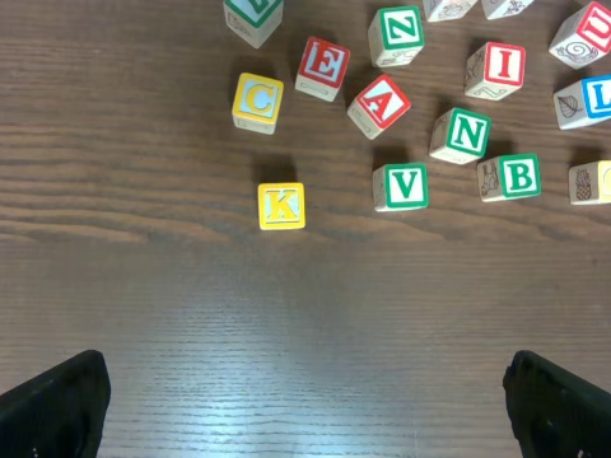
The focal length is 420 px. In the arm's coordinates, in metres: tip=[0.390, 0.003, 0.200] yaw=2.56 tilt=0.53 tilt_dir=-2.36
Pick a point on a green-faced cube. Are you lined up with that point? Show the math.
Green-faced cube: at (462, 127)
Where the gripper would land: (267, 291)
Error right in the picture ≈ 0.132 m
Error up in the picture ≈ 0.117 m
Picture right, in the arm's axes = (cos(yaw), sin(yaw)) = (cos(2.56), sin(2.56)) = (-0.836, 0.549)
Picture up, in the arm's axes = (-sin(yaw), cos(yaw)) = (-0.549, -0.836)
Move = error right × picture right + error up × picture up = 0.132 × (-0.836, 0.549) + 0.117 × (-0.549, -0.836) = (-0.175, -0.025) m
Target = tip + move = (0.390, 0.003) + (-0.175, -0.025) = (0.215, -0.022) m
Length of the move = √((-0.175)² + (-0.025)²) = 0.177 m
Lined up (within 0.02 m)? 0.177 ≥ 0.02, so no
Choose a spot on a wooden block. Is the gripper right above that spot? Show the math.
Wooden block: at (497, 62)
Where the gripper would land: (267, 291)
Error right in the picture ≈ 0.159 m
Error up in the picture ≈ 0.166 m
Picture right, in the arm's axes = (cos(yaw), sin(yaw)) = (cos(2.56), sin(2.56)) = (-0.836, 0.549)
Picture up, in the arm's axes = (-sin(yaw), cos(yaw)) = (-0.549, -0.836)
Move = error right × picture right + error up × picture up = 0.159 × (-0.836, 0.549) + 0.166 × (-0.549, -0.836) = (-0.224, -0.051) m
Target = tip + move = (0.390, 0.003) + (-0.224, -0.051) = (0.166, -0.048) m
Length of the move = √((-0.224)² + (-0.051)²) = 0.230 m
Lined up (within 0.02 m)? 0.230 ≥ 0.02, so no
